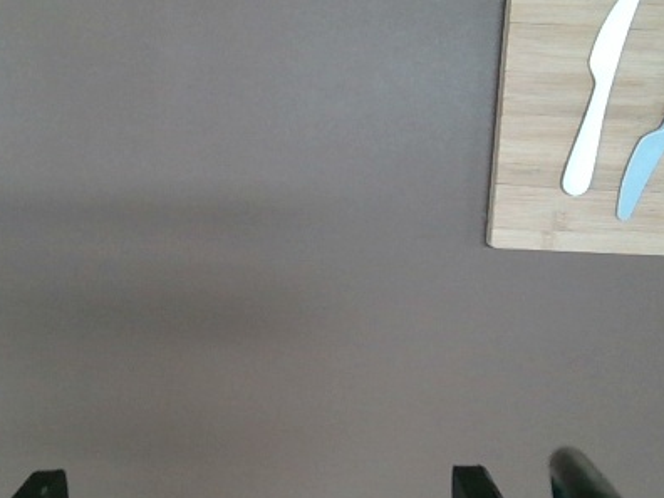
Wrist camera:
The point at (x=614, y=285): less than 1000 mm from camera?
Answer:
Yes.
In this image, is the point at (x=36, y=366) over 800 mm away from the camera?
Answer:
No.
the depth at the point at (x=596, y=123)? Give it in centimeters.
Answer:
Depth: 54.5 cm.
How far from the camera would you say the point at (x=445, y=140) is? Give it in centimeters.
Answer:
I'd say 55.7 cm.
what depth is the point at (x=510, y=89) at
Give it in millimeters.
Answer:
541 mm or so.
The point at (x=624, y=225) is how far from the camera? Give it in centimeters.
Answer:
About 56.3 cm from the camera.
